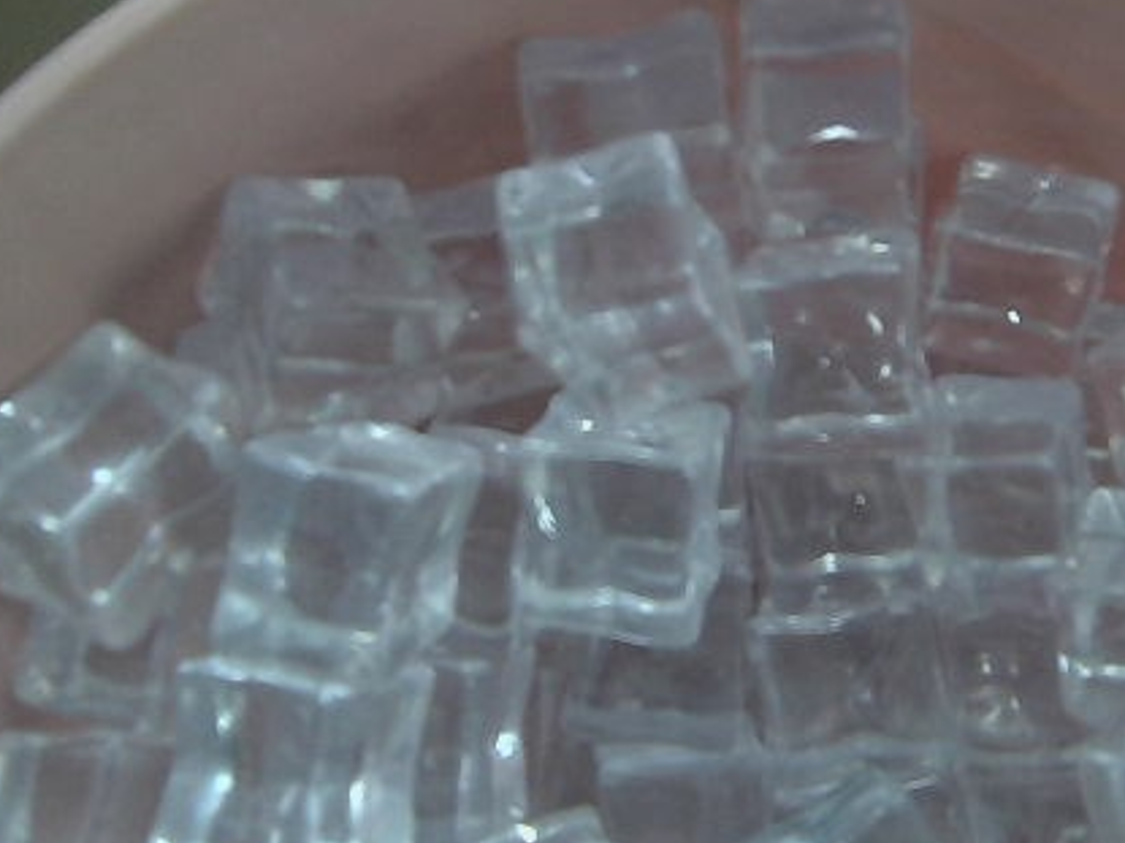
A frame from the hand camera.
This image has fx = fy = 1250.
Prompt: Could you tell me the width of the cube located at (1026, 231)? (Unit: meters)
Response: 0.022 m

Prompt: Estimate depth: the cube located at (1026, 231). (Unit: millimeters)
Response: 161 mm

